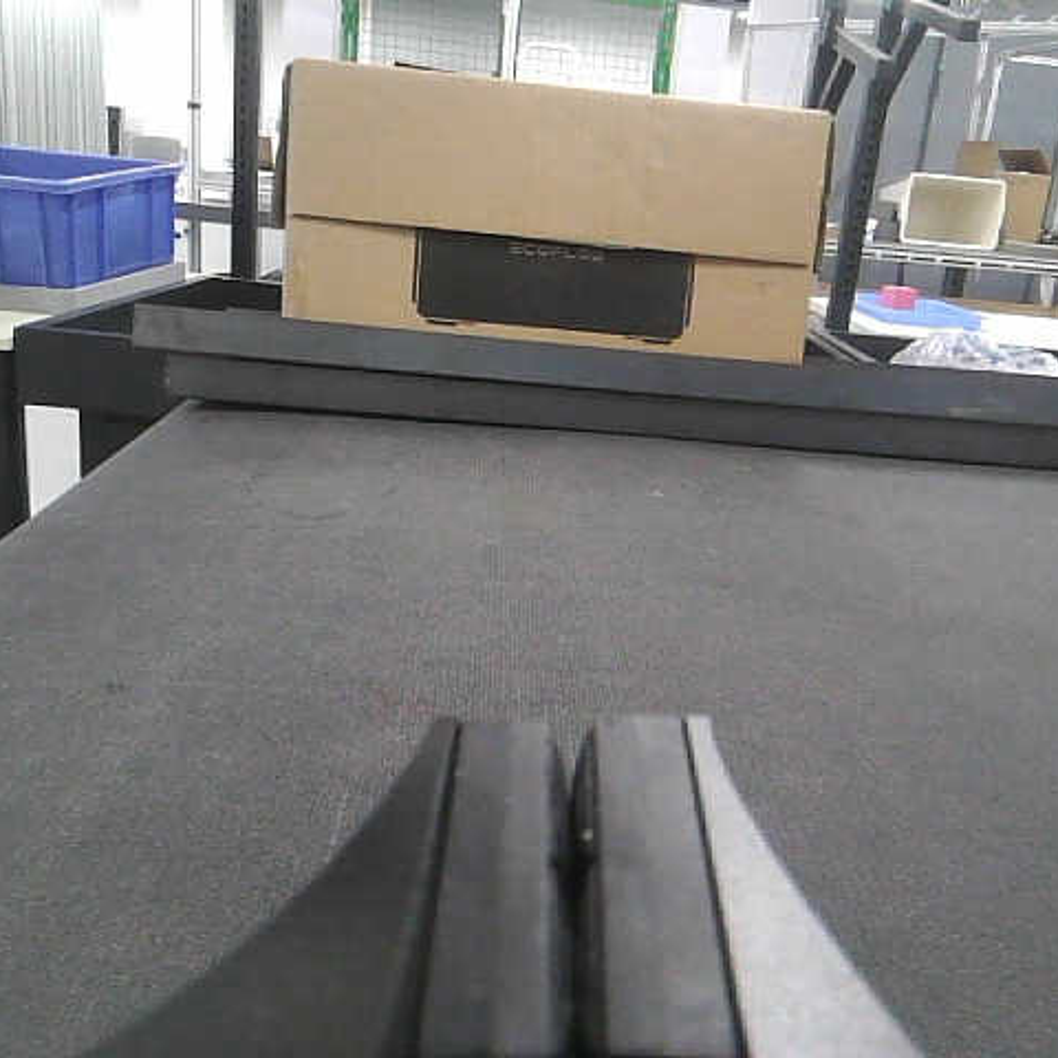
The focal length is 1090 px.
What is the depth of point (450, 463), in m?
0.821
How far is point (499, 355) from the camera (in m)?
0.918
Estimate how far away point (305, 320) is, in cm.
90.6
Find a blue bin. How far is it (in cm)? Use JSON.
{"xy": [23, 214], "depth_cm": 141.1}
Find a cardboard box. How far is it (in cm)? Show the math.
Location: (543, 203)
Edges: (279, 186), (819, 237)
Span in the image = √((819 − 279)² + (237 − 186)²) = 542 px
Real span ≈ 45.9 cm
Distance = focal length × real span / span in the image = 1090 × 45.9 / 542 = 92.3 cm
